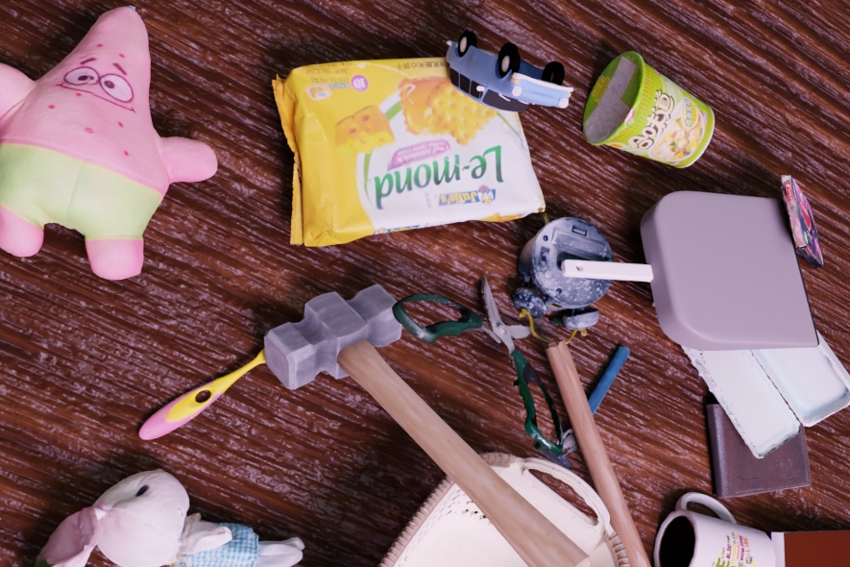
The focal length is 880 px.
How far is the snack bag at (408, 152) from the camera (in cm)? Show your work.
Edge pixels: (288, 145), (528, 145)
True span across the line of sight ≈ 22.2 cm
Span in the image = 528 − 288 = 240 px
Distance from the camera = focal length × true span ÷ span in the image = 880 × 22.2 ÷ 240 = 81.4 cm
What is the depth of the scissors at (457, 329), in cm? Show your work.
Edge pixels: (393, 305), (568, 465)
True span across the line of sight ≈ 20.8 cm
Span in the image = √((568 − 393)² + (465 − 305)²) = 237 px
Distance from the camera = focal length × true span ÷ span in the image = 880 × 20.8 ÷ 237 = 77.2 cm
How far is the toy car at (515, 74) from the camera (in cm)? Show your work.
Edge pixels: (445, 57), (570, 98)
True span across the line of sight ≈ 11.2 cm
Span in the image = √((570 − 445)² + (98 − 57)²) = 132 px
Distance from the camera = focal length × true span ÷ span in the image = 880 × 11.2 ÷ 132 = 74.7 cm
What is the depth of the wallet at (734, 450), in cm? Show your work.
Edge pixels: (708, 447), (806, 447)
True span across the line of sight ≈ 10.4 cm
Span in the image = 806 − 708 = 98 px
Distance from the camera = focal length × true span ÷ span in the image = 880 × 10.4 ÷ 98 = 93.4 cm
